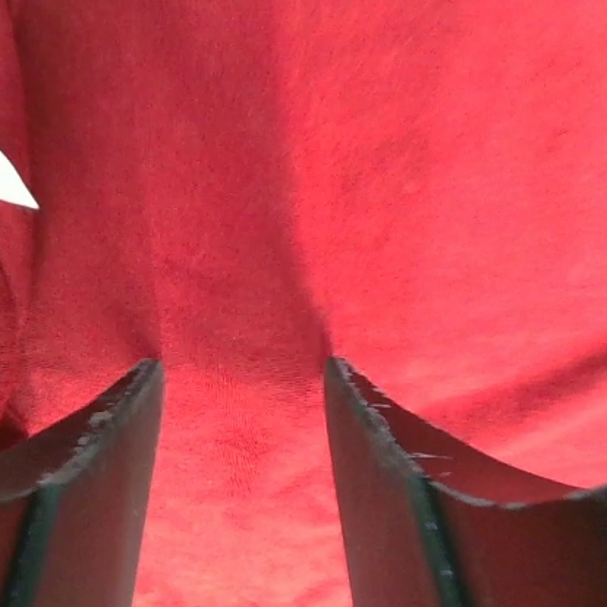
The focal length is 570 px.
fingers to the red cloth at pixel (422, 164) forward along the gripper's axis: 2.2 cm
fingertip-to-red cloth lateral offset: right: 4.1 cm
